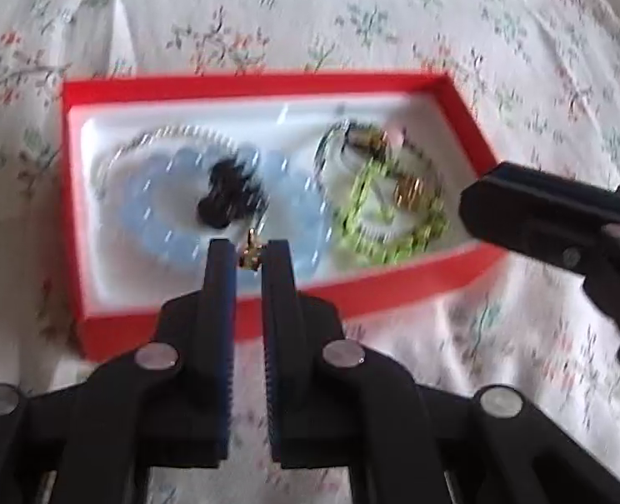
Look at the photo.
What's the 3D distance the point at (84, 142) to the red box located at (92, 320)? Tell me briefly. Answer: roughly 0.073 meters
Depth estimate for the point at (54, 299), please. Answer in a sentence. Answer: The point at (54, 299) sits about 0.180 meters away.
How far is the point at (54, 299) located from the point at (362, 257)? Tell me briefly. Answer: Somewhere around 0.119 meters.
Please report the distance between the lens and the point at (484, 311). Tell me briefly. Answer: Approximately 0.245 meters.
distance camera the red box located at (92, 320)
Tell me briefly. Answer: Estimated at 0.137 meters.
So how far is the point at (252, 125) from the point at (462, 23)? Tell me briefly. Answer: Roughly 0.213 meters in a straight line.
